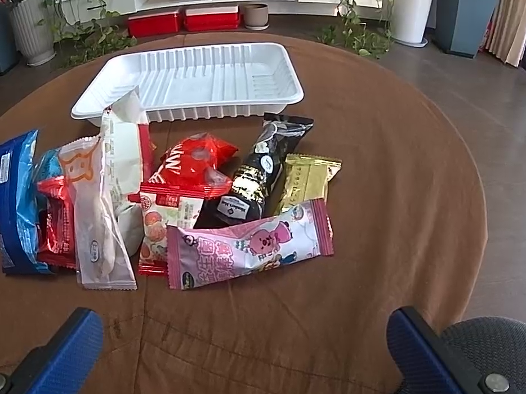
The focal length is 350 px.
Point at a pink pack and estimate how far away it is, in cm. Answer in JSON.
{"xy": [248, 251], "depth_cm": 22.0}
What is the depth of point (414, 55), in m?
1.728
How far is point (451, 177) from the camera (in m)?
0.263
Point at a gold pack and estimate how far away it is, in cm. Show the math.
Position in the image: (307, 178)
Endpoints: (284, 181), (327, 192)
Apparent size = √((327 - 284)² + (192 - 181)²) = 44 px
Physical size ≈ 3.6 cm
Distance from the camera = focal length × physical size / apparent size = 350 × 3.6 / 44 = 28.6 cm
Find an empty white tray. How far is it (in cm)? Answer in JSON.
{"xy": [96, 102], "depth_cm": 38.2}
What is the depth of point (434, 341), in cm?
8.0
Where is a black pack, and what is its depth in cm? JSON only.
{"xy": [262, 173], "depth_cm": 26.3}
